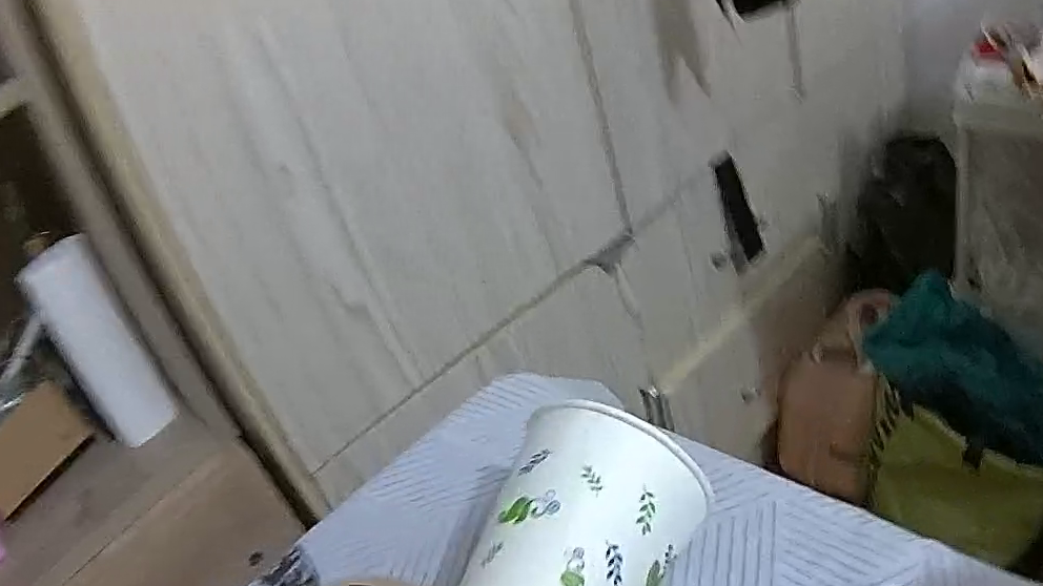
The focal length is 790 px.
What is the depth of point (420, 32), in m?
0.505
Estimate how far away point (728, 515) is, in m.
0.308
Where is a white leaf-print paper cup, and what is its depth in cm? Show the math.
Location: (600, 505)
Edges: (498, 499), (661, 582)
Size in pixels = sqrt((661 - 498)^2 + (582 - 499)^2) = 183 px
True size: about 6.1 cm
Distance = focal length * true size / size in pixels = 790 * 6.1 / 183 = 26.3 cm
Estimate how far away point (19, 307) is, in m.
0.602
